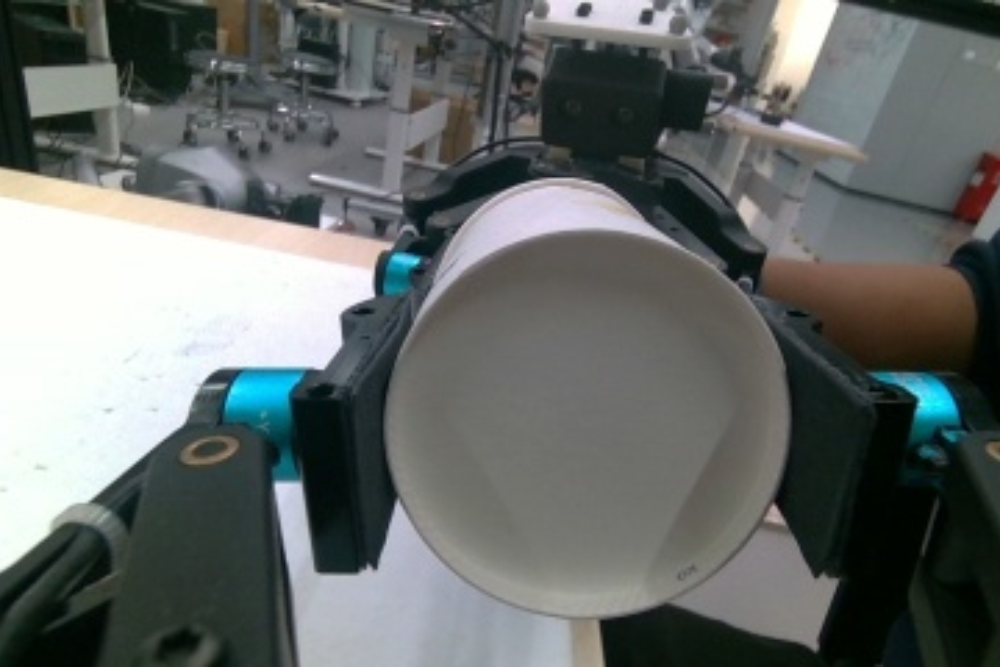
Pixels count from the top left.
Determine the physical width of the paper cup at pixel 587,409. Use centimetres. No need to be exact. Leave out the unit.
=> 6
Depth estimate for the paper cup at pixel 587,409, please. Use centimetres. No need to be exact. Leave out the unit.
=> 8
